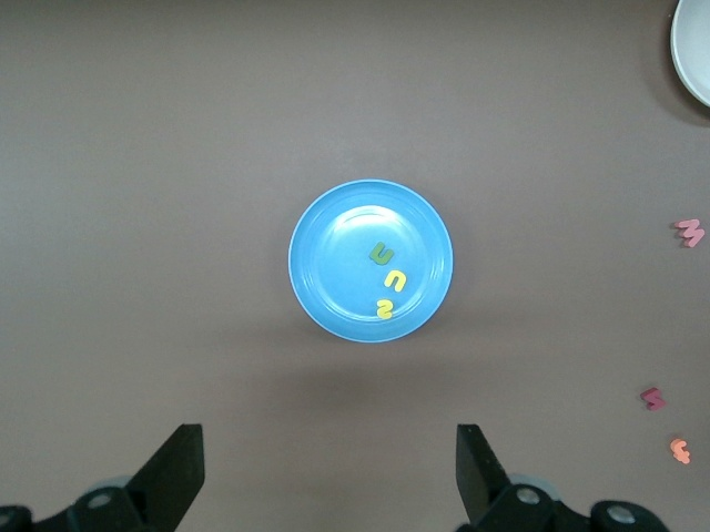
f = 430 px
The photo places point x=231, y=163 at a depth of 21.0 inches.
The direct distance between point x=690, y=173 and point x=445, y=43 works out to 13.5 inches.
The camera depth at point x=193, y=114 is 20.8 inches.
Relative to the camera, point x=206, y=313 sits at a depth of 21.7 inches.
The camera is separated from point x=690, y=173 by 20.8 inches.
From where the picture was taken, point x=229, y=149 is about 21.0 inches away.
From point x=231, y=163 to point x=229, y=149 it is 0.7 inches.
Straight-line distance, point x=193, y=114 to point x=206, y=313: 9.8 inches.
